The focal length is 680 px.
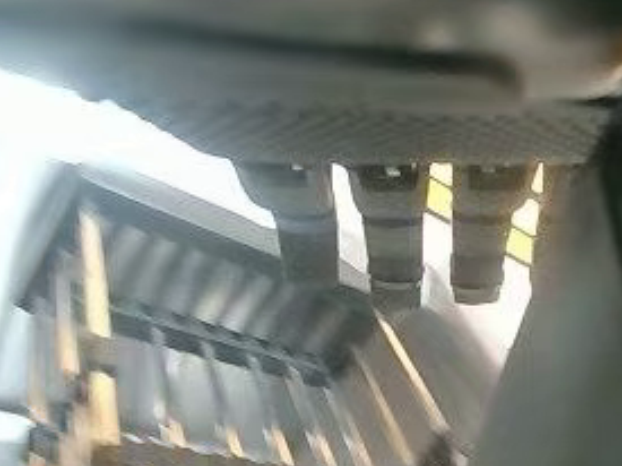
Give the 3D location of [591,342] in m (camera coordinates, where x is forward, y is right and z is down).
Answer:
(0.051, 0.022, 0.008)

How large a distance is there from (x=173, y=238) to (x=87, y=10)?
0.39 m

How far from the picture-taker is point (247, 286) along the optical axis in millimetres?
465

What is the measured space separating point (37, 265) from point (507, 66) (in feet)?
1.42

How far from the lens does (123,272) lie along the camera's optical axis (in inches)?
17.54

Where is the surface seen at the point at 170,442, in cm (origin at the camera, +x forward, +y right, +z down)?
(36.7, -7.1, 10.8)

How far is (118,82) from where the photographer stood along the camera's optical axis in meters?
0.07

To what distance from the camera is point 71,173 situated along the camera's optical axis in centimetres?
43.0

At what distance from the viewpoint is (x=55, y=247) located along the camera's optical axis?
445 mm

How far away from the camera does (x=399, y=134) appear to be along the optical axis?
79 mm

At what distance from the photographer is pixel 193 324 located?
1.505 ft

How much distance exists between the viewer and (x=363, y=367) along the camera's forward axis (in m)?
0.48

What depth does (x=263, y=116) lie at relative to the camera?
7.9 centimetres

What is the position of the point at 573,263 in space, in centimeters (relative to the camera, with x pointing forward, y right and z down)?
(5.4, 2.1, 0.2)
